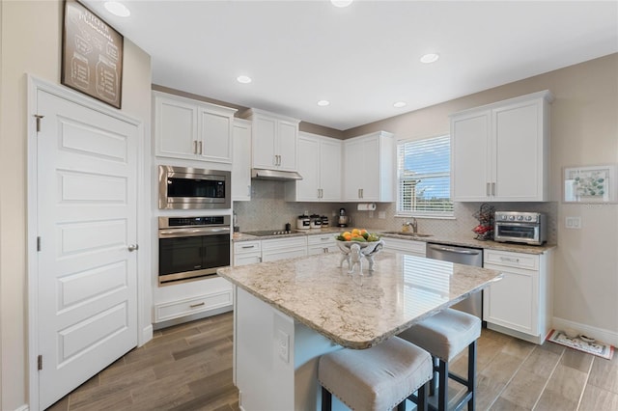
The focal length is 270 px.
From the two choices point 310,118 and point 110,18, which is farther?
point 310,118

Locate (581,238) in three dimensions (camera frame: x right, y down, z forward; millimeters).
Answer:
(2768, 338, 2770)

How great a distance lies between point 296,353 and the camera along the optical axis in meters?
1.25

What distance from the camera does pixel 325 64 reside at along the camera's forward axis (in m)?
2.80

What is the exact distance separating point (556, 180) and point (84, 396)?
4.64 metres

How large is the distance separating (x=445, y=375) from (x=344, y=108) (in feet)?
11.6

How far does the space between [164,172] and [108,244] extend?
935mm

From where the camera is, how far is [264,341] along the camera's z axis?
1461 mm

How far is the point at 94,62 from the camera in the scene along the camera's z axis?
210cm

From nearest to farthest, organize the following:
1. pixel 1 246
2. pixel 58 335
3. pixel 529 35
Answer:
pixel 1 246
pixel 58 335
pixel 529 35

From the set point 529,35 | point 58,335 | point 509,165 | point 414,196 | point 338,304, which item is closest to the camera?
point 338,304

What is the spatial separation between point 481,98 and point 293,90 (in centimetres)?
239

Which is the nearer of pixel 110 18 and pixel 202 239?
pixel 110 18

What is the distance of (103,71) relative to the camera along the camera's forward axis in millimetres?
2189

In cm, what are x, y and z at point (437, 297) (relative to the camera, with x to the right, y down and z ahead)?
(60, 43, 127)

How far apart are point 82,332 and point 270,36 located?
9.16 feet

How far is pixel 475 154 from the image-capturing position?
10.6 feet

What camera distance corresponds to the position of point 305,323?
1028mm

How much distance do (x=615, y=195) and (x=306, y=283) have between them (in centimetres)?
315

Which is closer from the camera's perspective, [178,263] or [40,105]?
[40,105]

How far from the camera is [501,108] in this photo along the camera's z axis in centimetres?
302

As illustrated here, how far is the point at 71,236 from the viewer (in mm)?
1979

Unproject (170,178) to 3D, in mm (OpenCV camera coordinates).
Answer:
(-1492, -286, 2939)
